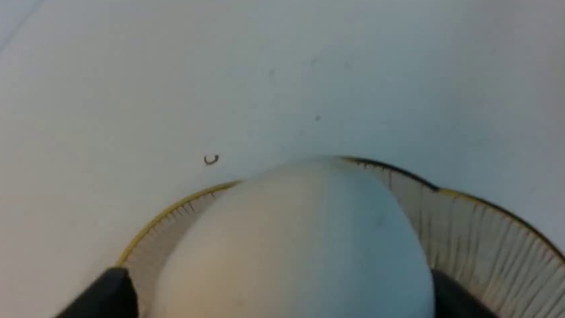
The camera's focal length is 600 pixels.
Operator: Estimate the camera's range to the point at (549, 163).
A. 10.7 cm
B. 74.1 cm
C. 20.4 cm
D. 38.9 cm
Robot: D. 38.9 cm
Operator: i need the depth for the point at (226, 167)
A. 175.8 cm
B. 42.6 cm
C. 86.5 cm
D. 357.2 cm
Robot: B. 42.6 cm
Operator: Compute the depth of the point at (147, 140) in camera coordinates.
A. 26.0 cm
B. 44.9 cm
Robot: B. 44.9 cm
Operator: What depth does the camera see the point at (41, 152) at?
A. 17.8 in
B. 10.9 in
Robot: A. 17.8 in
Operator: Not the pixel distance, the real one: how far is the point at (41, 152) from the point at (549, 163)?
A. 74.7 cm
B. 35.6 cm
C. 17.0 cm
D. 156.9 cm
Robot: B. 35.6 cm
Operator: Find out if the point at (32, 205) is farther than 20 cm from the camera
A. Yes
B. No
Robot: A. Yes
